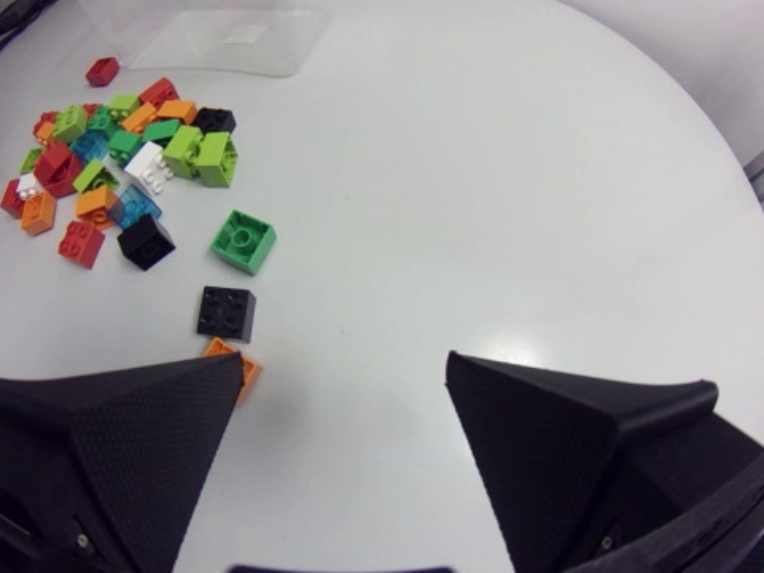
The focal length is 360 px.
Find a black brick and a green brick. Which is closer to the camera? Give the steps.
Black brick: pixel (225, 312), depth ≈ 21.5 cm
Green brick: pixel (244, 241), depth ≈ 24.0 cm
Compare the depths: 21.5 < 24.0
Closer to the camera: black brick
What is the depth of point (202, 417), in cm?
8.0
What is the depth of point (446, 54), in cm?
32.7
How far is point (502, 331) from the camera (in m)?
0.229
